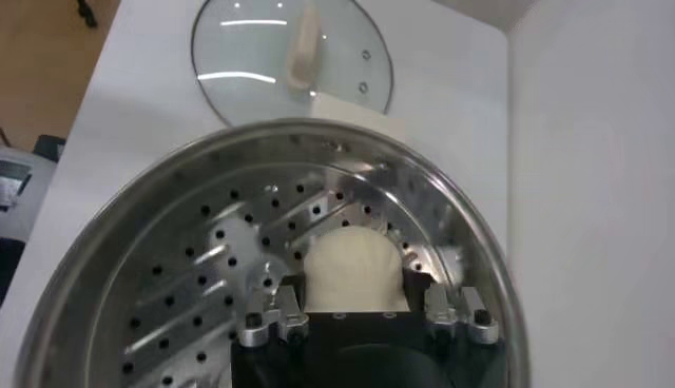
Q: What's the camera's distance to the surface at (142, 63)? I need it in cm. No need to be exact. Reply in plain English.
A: It's 43 centimeters away.
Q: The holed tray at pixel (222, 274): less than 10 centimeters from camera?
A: no
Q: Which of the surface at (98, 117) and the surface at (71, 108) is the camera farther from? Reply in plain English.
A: It's the surface at (71, 108).
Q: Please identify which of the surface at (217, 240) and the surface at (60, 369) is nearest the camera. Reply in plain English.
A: That's the surface at (60, 369).
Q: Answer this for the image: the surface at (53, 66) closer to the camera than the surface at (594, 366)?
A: no
